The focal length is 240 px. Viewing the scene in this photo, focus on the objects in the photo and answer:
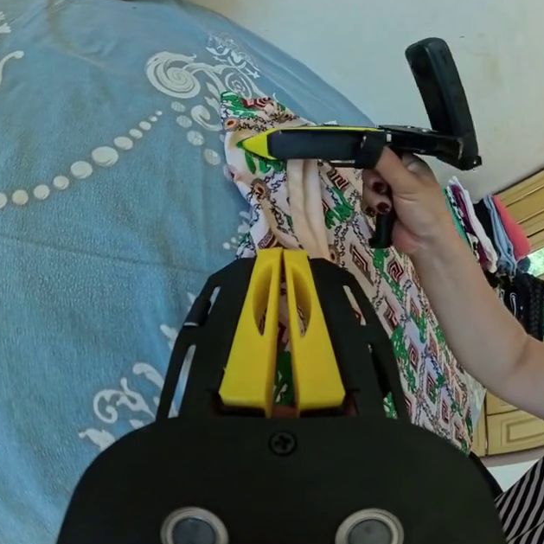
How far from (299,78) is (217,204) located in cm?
44.1

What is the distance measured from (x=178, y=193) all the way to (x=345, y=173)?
0.296m

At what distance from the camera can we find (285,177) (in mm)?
258

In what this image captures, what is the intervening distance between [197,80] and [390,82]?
2.168ft

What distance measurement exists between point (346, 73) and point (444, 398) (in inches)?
33.33

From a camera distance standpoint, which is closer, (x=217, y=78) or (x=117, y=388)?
(x=117, y=388)

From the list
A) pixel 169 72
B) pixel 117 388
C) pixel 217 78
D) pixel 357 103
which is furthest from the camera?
pixel 357 103

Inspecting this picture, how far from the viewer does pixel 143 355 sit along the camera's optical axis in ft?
0.431

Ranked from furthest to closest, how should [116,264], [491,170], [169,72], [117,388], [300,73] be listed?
[491,170] → [300,73] → [169,72] → [116,264] → [117,388]

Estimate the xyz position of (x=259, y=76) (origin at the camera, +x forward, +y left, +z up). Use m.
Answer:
(0.326, 0.025, 0.326)

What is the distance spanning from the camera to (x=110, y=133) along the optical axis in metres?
0.155

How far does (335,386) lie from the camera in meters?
0.065

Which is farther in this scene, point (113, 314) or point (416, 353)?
point (416, 353)

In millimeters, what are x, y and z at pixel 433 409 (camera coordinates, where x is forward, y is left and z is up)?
(331, -282, -248)

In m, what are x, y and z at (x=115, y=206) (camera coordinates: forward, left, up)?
(0.146, 0.111, 0.045)

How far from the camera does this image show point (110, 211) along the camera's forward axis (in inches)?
5.62

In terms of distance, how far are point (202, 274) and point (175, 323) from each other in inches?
1.67

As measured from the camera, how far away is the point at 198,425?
5.2 cm

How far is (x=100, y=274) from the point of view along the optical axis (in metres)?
0.130

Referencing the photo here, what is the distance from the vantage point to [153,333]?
5.51 inches

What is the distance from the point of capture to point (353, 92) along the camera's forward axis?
59.6 centimetres

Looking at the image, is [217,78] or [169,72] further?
[217,78]

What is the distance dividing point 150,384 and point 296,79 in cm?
56.8
